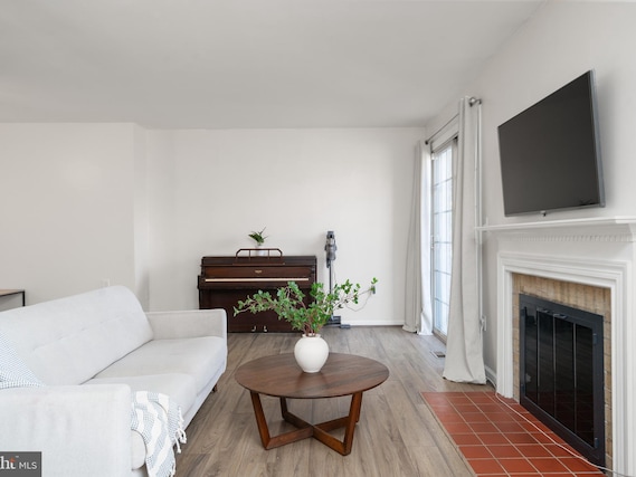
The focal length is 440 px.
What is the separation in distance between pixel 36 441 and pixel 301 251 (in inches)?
171

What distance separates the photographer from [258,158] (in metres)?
5.79

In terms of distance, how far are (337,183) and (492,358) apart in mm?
3018

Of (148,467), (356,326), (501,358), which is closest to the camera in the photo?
(148,467)

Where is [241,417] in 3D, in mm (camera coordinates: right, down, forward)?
(-482, 1135, 2823)

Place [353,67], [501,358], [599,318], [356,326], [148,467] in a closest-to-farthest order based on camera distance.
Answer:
[148,467]
[599,318]
[501,358]
[353,67]
[356,326]

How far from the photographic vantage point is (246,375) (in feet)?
8.10

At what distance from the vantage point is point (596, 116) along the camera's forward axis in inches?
79.1

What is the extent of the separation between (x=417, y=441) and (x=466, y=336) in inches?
50.1

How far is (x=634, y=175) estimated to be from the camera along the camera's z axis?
1905 millimetres

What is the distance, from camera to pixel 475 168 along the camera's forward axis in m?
3.59

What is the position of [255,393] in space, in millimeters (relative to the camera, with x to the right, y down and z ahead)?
(-331, 822, 2353)

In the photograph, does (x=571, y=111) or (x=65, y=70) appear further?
(x=65, y=70)

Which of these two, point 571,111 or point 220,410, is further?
point 220,410

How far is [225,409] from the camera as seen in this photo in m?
2.96

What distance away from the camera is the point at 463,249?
11.7 feet

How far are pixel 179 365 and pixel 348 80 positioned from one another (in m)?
2.83

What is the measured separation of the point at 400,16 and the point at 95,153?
164 inches

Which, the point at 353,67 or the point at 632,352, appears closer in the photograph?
the point at 632,352

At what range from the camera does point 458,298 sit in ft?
12.0

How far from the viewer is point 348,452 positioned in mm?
2297

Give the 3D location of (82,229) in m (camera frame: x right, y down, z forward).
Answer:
(-2.88, -0.11, 5.46)

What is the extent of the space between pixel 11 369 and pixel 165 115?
155 inches
